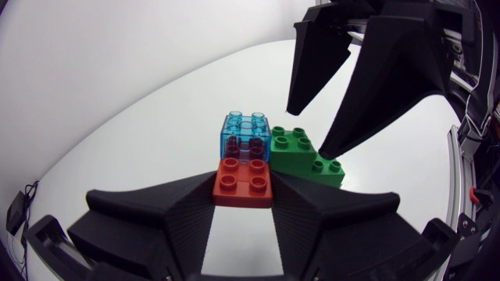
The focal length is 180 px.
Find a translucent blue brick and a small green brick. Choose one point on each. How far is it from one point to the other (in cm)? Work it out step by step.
Translucent blue brick: at (245, 133), depth ≈ 11.0 cm
Small green brick: at (292, 156), depth ≈ 11.0 cm
Gap across the image ≈ 3.4 cm
Depth gap = 11.0 - 11.0 = 0.0 cm
Total distance = √(gap across the image² + depth gap²) = √(3.4² + 0.0²) = 3.4 cm
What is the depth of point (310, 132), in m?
0.324
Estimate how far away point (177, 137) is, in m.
0.371
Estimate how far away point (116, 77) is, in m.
0.470
